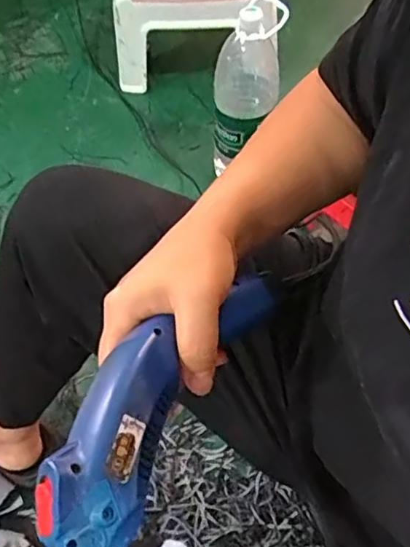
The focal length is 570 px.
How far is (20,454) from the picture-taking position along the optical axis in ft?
2.361

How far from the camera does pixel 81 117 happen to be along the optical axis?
1.133 meters

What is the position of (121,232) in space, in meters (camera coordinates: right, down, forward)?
(-0.076, -0.037, 0.519)

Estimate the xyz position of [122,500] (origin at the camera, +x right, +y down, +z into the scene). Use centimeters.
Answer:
(-3.9, 10.6, 27.0)

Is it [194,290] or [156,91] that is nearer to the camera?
[194,290]

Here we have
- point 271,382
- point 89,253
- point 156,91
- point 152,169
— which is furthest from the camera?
point 156,91

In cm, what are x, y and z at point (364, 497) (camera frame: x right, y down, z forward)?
(8.6, 12.2, 31.8)

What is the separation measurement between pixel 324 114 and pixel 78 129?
80.9cm

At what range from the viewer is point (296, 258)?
0.521m

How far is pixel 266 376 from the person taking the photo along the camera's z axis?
1.475 feet

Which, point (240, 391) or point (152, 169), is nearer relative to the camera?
point (240, 391)

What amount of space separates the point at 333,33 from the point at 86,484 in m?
1.273

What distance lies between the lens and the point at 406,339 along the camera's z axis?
278mm

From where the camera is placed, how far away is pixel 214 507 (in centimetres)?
74.9

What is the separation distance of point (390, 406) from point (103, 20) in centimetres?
123.1

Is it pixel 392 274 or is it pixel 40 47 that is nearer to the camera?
pixel 392 274

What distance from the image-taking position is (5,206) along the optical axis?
40.13 inches

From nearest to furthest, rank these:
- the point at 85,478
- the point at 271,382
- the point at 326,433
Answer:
the point at 85,478
the point at 326,433
the point at 271,382

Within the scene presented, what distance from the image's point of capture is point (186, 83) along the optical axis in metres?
1.168

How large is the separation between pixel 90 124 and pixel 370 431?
948 millimetres

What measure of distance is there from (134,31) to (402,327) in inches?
36.33

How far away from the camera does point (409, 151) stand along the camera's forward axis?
283 millimetres

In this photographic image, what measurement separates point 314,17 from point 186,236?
113.6cm
